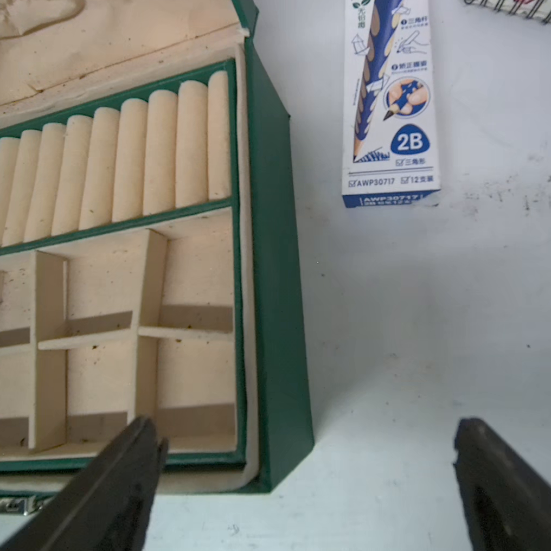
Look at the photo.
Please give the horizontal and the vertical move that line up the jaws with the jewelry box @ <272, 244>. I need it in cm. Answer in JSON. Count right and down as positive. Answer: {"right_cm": -1.3, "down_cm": -1.2}
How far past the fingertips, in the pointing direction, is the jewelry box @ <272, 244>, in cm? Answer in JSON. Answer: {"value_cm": 7.5}
